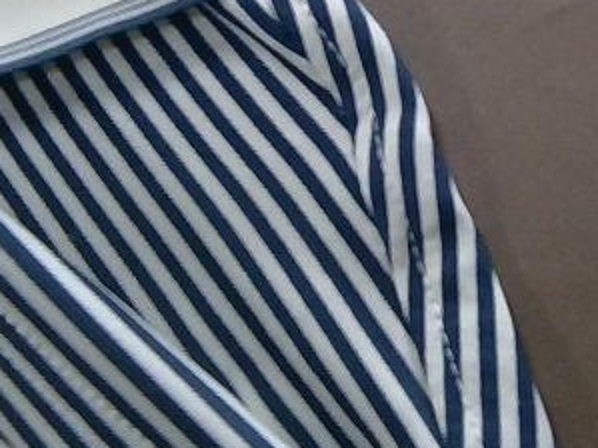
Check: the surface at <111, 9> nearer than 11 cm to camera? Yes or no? No
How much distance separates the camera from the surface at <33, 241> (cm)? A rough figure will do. 18 cm
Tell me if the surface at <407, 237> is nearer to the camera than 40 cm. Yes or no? Yes
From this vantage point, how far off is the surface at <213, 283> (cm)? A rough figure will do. 17 cm
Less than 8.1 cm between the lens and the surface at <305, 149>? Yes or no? No
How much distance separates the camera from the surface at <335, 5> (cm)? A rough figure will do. 17 cm
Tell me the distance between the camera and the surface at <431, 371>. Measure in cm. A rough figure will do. 16 cm
